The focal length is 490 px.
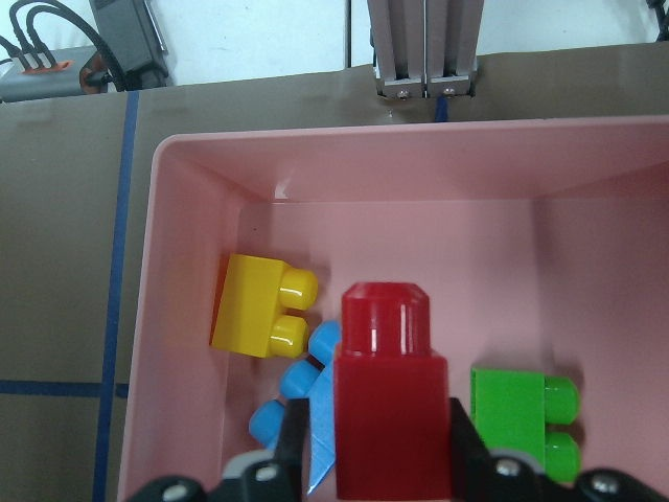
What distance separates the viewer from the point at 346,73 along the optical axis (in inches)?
14.48

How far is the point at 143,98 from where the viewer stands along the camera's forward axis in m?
0.40

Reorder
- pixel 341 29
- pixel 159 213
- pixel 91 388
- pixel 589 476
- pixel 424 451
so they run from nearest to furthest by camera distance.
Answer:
1. pixel 589 476
2. pixel 424 451
3. pixel 159 213
4. pixel 91 388
5. pixel 341 29

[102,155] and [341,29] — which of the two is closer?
[102,155]

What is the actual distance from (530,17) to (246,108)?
0.27m

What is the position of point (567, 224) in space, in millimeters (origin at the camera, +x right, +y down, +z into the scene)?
(151, -17, 318)

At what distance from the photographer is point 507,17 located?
17.19 inches

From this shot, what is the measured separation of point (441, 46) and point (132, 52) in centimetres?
31.8

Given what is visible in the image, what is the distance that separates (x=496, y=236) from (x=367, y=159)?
10.9cm

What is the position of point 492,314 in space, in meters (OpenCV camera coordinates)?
(0.102, 0.041, 0.317)

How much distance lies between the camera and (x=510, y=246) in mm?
322

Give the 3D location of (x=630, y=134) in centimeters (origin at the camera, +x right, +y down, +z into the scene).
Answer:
(14.3, -5.7, 23.5)

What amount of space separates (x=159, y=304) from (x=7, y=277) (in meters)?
0.21

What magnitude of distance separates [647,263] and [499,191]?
0.10 meters

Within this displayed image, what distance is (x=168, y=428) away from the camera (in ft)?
0.90

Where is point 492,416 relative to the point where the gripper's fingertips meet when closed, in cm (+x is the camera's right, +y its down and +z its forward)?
(7.7, 3.7, 11.6)

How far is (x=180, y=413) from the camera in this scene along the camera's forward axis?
286 mm

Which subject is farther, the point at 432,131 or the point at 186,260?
the point at 186,260

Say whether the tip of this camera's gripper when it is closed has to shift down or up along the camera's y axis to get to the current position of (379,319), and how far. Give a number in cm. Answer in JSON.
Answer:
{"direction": "up", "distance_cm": 3.7}

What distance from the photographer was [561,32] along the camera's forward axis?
1.397ft

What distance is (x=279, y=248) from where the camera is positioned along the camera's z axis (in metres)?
0.35

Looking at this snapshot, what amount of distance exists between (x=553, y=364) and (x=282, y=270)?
0.18 meters

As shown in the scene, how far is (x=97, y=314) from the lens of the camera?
374mm

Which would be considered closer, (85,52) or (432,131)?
(432,131)

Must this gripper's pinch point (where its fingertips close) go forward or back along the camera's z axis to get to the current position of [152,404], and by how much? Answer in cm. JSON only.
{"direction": "forward", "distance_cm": 9.9}

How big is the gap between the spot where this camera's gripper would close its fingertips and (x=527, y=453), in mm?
155

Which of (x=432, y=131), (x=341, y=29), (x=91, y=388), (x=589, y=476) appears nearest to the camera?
(x=589, y=476)
